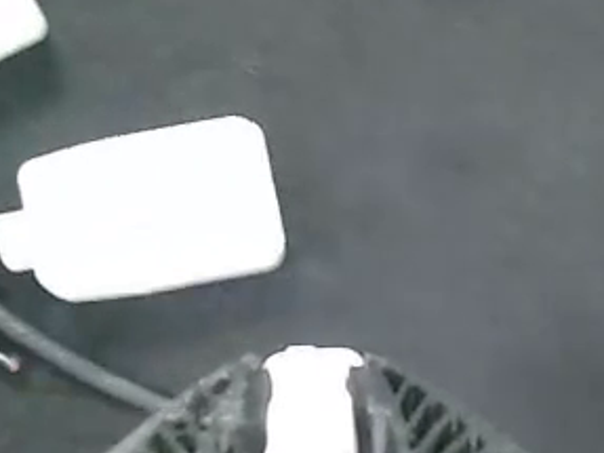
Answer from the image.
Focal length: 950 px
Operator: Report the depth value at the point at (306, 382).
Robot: Looks like 13 cm.
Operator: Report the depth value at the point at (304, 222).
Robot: Looks like 21 cm.
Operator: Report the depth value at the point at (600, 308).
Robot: Looks like 21 cm.
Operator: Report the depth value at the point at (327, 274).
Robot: Looks like 21 cm.
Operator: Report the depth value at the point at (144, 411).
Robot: Looks like 21 cm.
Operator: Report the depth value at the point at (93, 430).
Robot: Looks like 21 cm.
